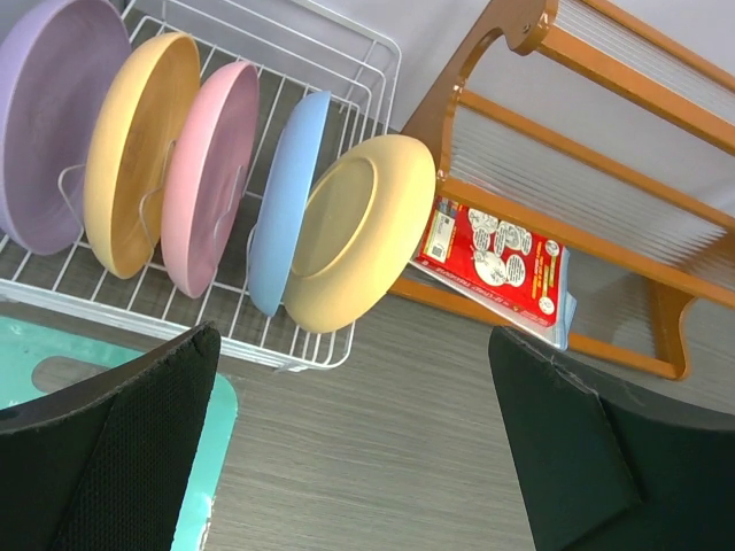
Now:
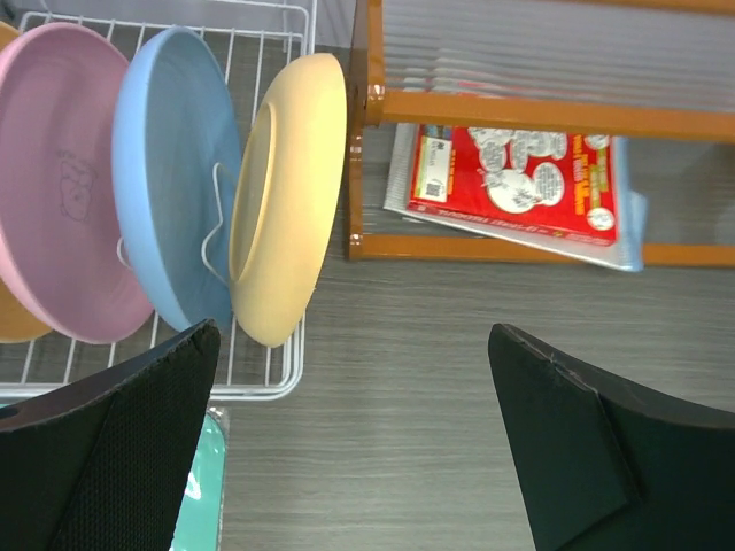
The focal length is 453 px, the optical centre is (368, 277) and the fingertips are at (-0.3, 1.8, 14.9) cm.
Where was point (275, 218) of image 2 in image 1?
[363, 245]
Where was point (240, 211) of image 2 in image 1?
[310, 224]
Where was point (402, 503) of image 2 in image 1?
[368, 487]
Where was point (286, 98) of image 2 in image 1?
[388, 161]
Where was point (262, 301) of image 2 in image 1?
[322, 300]
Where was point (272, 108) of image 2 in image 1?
[374, 164]
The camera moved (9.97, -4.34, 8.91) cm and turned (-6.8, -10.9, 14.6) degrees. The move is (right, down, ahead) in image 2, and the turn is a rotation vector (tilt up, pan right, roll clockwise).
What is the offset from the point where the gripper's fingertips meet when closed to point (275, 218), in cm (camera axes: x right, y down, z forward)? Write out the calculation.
In image 1: (363, 245)
Lens distortion: small
With the camera's turn undone = (363, 245) rotated by (6.8, 10.9, -14.6) degrees = (435, 181)
Parallax in x = 435 - 275 = 160 px
Pixels from centre = 435 - 368 = 67 px
Depth = (focal length * move right - pixels from centre * move ahead) / parallax = (453 * 9.97 - 67 * 8.91) / 160 = (4516.41 - 596.97) / 160 = 3919.44 / 160 = 24.5 cm
Right of the camera = (x - centre x) * depth / focal length = (275 - 368) * 24.5 / 453 = -5.0 cm
Down from the camera = (y - centre y) * depth / focal length = (218 - 277) * 24.5 / 453 = -3.2 cm
From the fingertips = (right, down, depth) - fingertips = (-5.0, -3.2, 24.5) - (-0.3, 1.8, 14.9) = (-4.7, -5.0, 9.6) cm
Would closing now pinch that exact spot? no
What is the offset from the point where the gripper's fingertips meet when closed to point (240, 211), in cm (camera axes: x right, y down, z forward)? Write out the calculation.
In image 1: (310, 224)
Lens distortion: small
With the camera's turn undone = (310, 224) rotated by (6.8, 10.9, -14.6) degrees = (377, 175)
Parallax in x = 377 - 240 = 137 px
Pixels from centre = 377 - 368 = 9 px
Depth = (focal length * move right - pixels from centre * move ahead) / parallax = (453 * 9.97 - 9 * 8.91) / 137 = (4516.41 - 80.19) / 137 = 4436.22 / 137 = 32.4 cm
Right of the camera = (x - centre x) * depth / focal length = (240 - 368) * 32.4 / 453 = -9.2 cm
Down from the camera = (y - centre y) * depth / focal length = (211 - 277) * 32.4 / 453 = -4.7 cm
From the fingertips = (right, down, depth) - fingertips = (-9.2, -4.7, 32.4) - (-0.3, 1.8, 14.9) = (-8.9, -6.5, 17.5) cm
Would closing now pinch that exact spot? no
